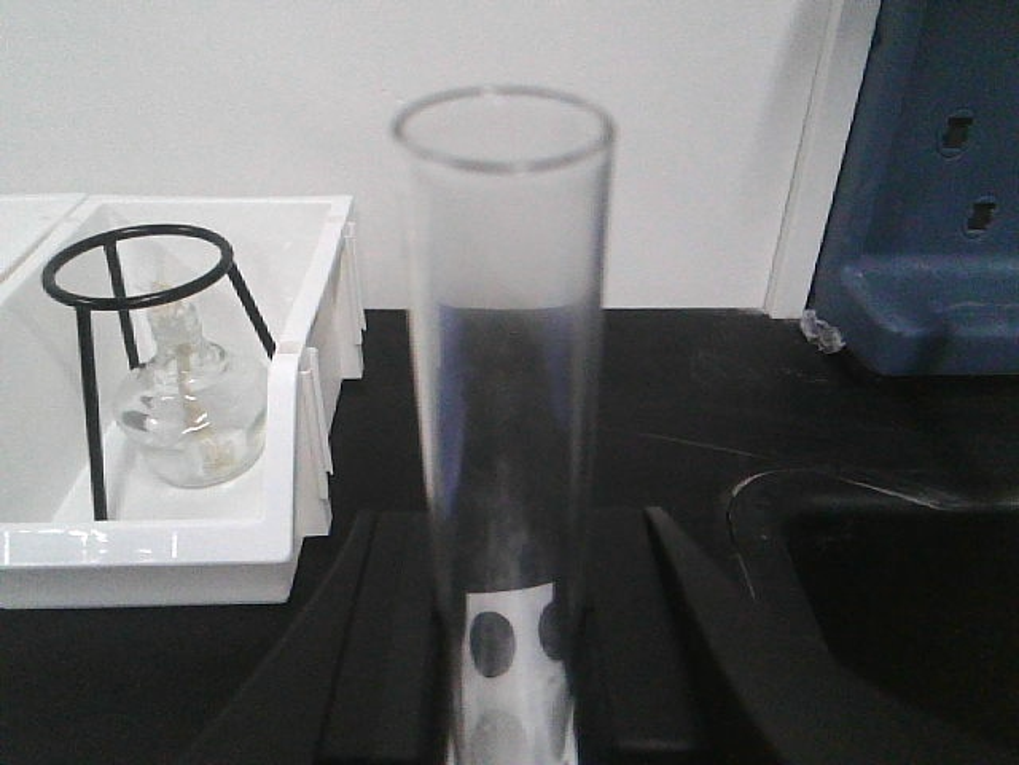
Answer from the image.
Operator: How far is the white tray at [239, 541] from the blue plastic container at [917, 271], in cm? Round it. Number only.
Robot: 46
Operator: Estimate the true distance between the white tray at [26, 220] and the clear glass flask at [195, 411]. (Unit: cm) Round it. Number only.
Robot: 19
